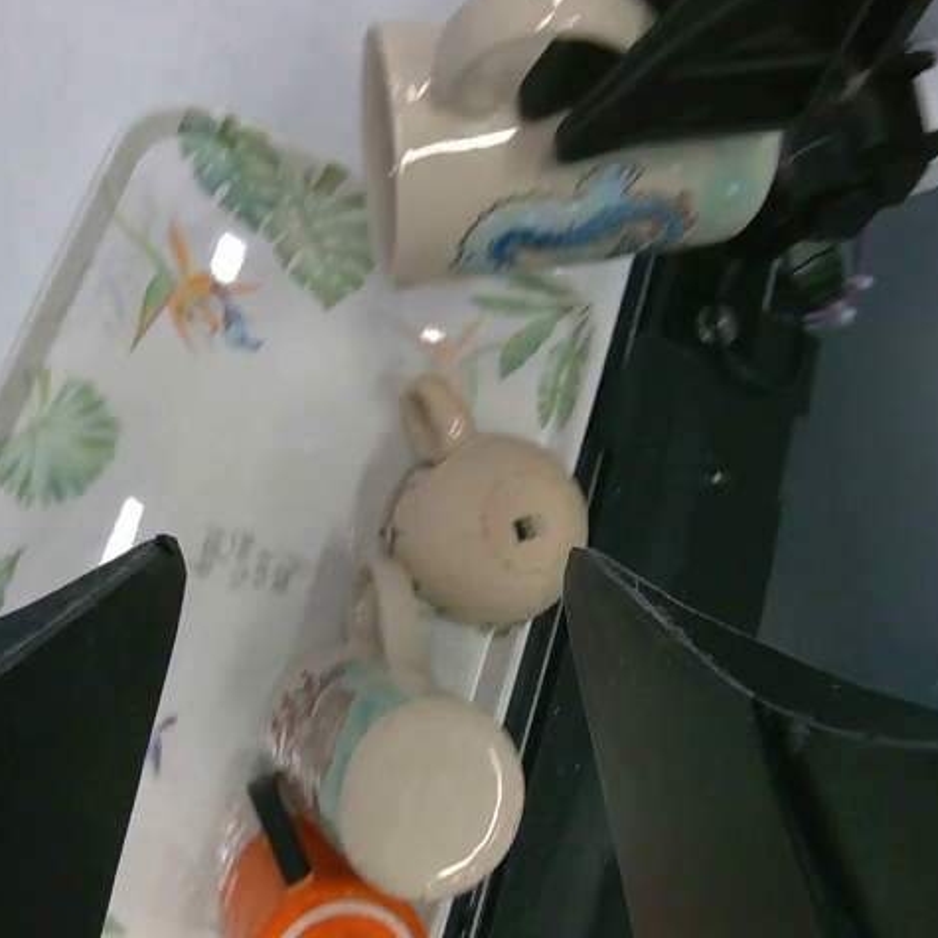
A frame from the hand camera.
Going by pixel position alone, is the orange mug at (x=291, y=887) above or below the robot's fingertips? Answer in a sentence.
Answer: In the photo, the orange mug at (x=291, y=887) is below the robot's fingertips.
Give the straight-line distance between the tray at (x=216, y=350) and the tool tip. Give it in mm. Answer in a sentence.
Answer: Distance from the claw tips to the tray at (x=216, y=350) is estimated at 309 mm.
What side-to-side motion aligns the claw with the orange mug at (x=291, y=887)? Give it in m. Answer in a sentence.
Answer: The off-center distance of the orange mug at (x=291, y=887) from the gripper centerline is 0.039 m left.
